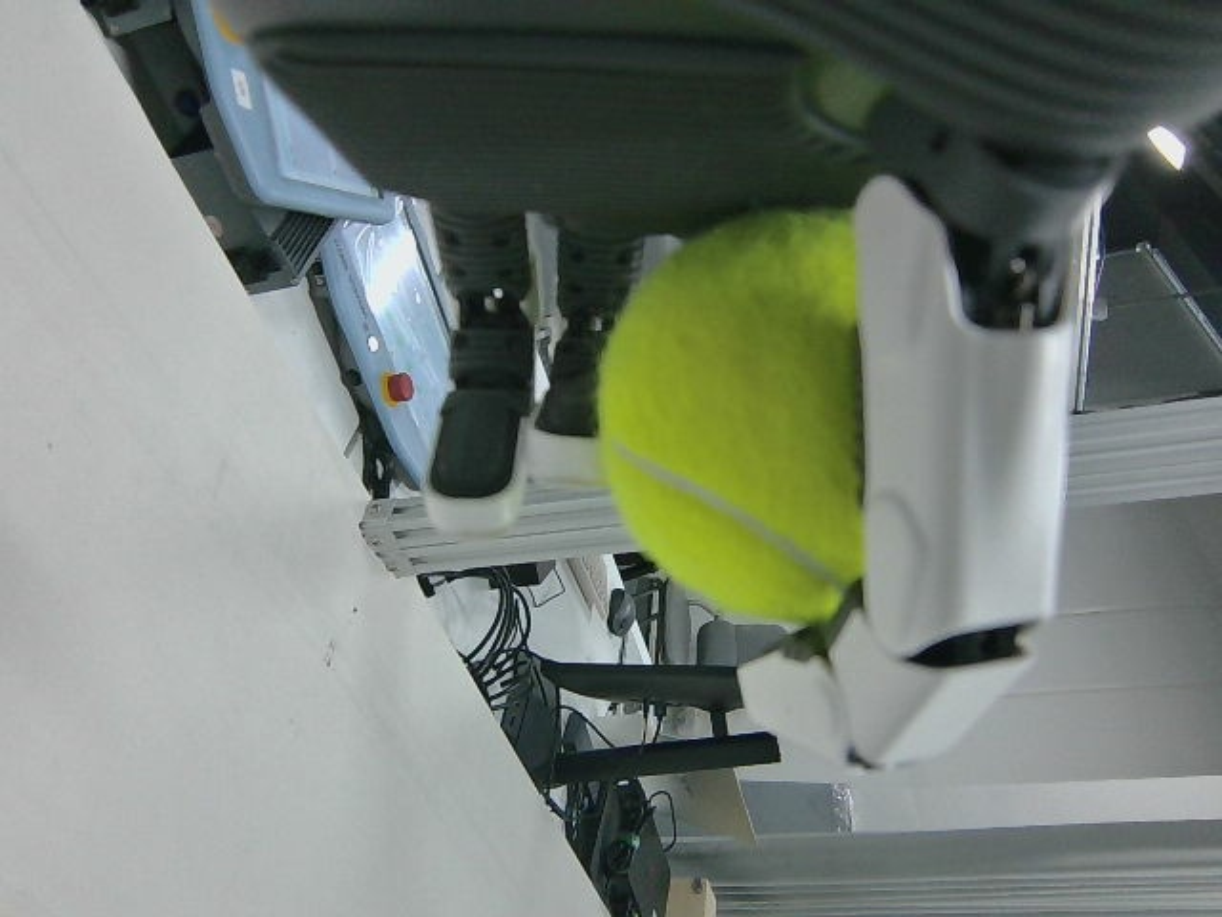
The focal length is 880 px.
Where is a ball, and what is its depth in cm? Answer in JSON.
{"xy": [732, 362], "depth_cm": 10.4}
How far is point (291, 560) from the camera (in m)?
0.621
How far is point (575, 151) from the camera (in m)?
0.093
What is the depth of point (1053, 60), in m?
0.062
